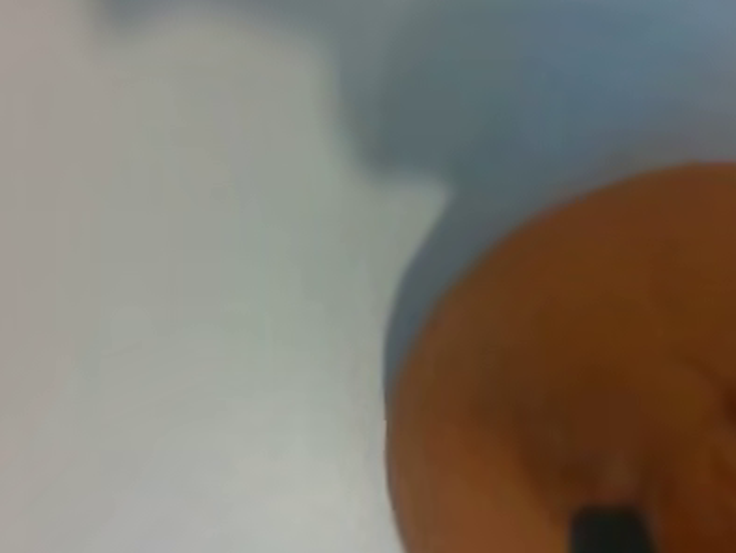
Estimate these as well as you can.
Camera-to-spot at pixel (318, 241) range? Its depth is about 19.3 cm.
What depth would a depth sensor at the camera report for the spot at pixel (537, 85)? I'd say 18.6 cm.
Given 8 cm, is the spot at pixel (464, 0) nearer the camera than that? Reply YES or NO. NO
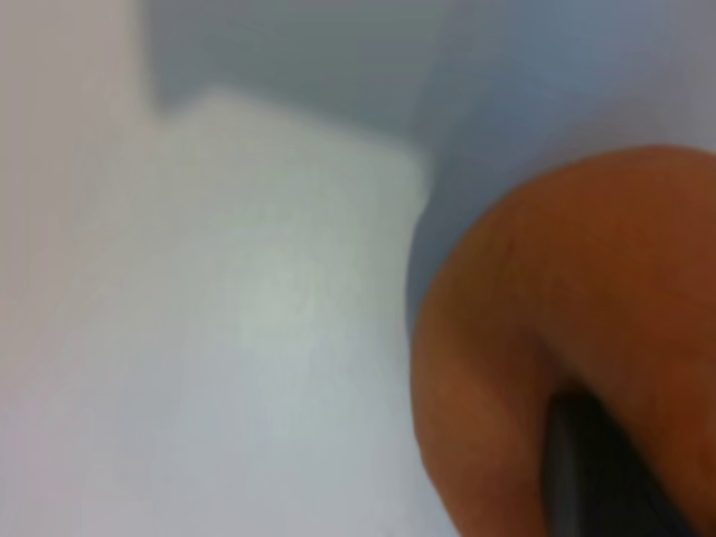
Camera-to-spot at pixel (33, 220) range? Its depth is about 16.3 cm.
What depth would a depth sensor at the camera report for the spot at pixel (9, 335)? I'd say 17.2 cm.
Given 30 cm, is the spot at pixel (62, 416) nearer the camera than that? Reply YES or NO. YES
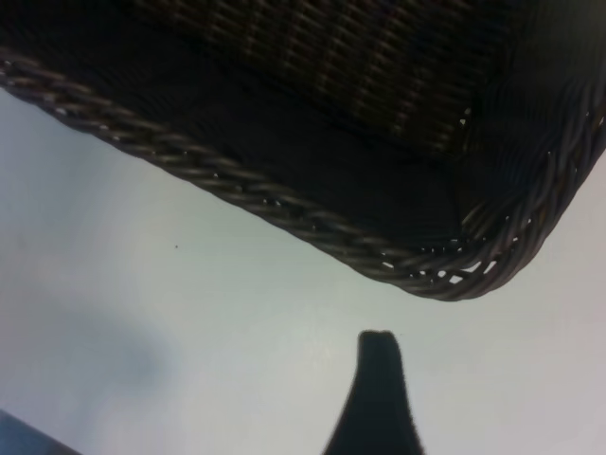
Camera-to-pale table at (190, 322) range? Its depth is about 32.4 cm.
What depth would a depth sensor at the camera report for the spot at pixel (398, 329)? I'd say 30.0 cm.
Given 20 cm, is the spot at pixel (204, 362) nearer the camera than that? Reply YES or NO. NO
